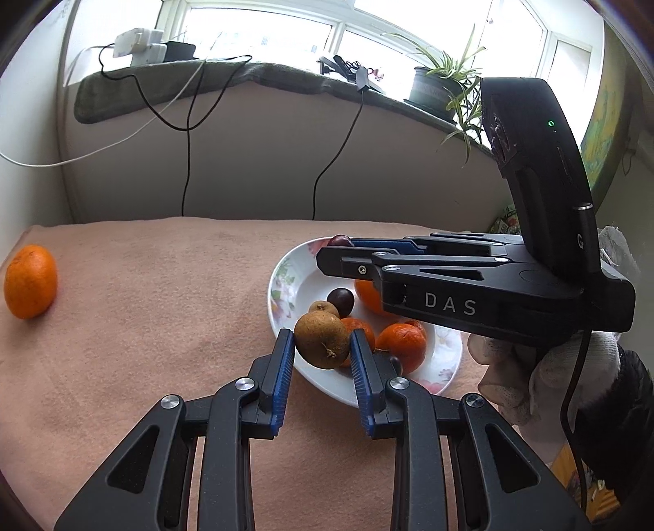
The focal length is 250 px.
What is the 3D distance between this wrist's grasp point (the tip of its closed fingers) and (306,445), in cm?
8.0

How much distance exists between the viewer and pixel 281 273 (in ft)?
0.667

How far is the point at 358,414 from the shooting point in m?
0.160

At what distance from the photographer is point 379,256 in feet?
0.401

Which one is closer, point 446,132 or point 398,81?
point 446,132

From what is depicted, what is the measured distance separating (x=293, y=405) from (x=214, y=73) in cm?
41.5

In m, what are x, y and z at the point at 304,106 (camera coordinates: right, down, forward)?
(-0.028, -0.261, 0.334)

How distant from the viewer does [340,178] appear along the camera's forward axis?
0.445 m

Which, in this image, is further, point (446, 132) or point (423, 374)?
point (446, 132)

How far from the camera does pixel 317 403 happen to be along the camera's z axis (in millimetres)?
161

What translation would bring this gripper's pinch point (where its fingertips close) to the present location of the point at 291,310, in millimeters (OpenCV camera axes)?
(-23, -5, 60)

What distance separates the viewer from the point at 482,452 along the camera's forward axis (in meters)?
0.043

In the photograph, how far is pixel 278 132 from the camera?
351mm

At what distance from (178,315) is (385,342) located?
0.542ft

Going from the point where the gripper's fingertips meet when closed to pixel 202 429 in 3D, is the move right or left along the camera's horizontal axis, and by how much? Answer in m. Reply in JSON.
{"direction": "left", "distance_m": 0.038}

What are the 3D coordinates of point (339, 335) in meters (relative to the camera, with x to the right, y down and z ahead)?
(0.008, 0.029, 0.112)

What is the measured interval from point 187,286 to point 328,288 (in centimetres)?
13.1

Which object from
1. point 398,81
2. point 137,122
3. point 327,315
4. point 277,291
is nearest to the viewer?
point 327,315

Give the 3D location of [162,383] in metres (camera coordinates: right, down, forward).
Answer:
(-0.112, 0.078, 0.138)

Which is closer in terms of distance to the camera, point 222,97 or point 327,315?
point 327,315

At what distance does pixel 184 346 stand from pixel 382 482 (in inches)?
6.81

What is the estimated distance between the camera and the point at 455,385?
7.60 inches

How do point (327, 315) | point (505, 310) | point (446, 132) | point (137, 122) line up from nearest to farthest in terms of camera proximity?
point (505, 310)
point (327, 315)
point (137, 122)
point (446, 132)

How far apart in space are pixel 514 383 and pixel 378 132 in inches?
17.33

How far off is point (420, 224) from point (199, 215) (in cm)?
51.9

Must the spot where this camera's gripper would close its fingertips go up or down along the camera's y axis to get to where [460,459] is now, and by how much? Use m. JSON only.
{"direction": "down", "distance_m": 0.023}

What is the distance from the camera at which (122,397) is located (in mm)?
117
